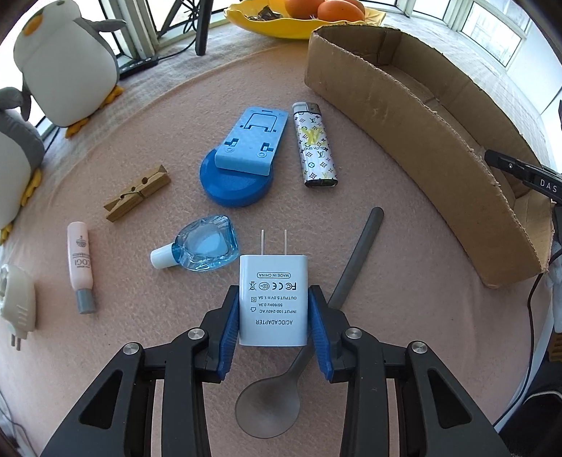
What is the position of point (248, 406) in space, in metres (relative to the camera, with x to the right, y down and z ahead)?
(-0.019, 0.105, 0.100)

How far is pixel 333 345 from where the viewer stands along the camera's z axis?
0.069 metres

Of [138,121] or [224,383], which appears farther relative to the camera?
[138,121]

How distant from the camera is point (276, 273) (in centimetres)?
10.4

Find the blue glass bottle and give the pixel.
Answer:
[203,249]

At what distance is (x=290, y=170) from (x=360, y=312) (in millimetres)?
104

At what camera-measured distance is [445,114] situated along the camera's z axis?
185 millimetres

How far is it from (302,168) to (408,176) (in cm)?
8.7

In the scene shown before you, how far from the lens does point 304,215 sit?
0.463 feet

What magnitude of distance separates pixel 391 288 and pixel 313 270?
0.053 meters

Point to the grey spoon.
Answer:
[355,258]

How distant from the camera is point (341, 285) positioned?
0.410ft

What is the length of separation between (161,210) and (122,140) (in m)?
0.108

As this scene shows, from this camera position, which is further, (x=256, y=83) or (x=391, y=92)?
(x=256, y=83)

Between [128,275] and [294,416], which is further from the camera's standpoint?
[128,275]

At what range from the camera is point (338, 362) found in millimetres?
64

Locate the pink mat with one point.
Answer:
[406,283]

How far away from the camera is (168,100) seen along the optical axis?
7.25 inches

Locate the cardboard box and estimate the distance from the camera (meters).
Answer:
(417, 138), 0.118 meters

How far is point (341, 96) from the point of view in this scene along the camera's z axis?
0.155 metres

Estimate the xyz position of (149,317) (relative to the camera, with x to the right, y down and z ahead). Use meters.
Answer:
(-0.083, 0.056, 0.116)
